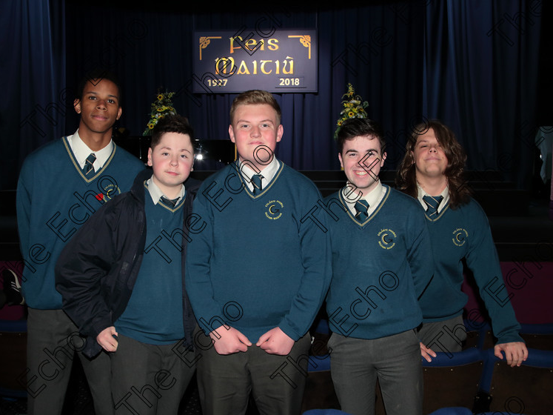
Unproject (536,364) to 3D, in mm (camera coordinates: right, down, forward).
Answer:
(851, 513, 1468)

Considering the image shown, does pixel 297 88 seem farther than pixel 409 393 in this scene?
Yes

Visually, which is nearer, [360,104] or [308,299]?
[308,299]

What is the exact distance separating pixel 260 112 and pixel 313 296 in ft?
2.10

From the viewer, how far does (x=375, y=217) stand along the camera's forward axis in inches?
60.7

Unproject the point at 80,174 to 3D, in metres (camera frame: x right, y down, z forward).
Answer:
(-0.75, -0.13, 1.73)

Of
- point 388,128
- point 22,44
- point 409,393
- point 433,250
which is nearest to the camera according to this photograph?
point 409,393

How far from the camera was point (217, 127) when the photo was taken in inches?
350

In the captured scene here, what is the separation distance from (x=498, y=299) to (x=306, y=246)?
80cm

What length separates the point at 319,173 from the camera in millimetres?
6955

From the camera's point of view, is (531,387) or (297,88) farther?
(297,88)

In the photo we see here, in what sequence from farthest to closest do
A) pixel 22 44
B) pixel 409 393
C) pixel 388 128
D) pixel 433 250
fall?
pixel 388 128 → pixel 22 44 → pixel 433 250 → pixel 409 393

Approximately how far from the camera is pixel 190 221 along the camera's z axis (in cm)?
153

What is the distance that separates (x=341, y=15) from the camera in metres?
8.50

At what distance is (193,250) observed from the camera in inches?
57.9

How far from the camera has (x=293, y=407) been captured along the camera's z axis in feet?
4.76

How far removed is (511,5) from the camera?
20.2 feet

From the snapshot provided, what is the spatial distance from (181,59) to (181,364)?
8.07 metres

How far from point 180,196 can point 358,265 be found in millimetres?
678

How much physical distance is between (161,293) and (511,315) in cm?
129

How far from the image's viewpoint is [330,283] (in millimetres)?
1549

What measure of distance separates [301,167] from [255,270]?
766 cm

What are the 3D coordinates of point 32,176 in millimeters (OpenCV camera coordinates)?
(-928, -120, 1712)
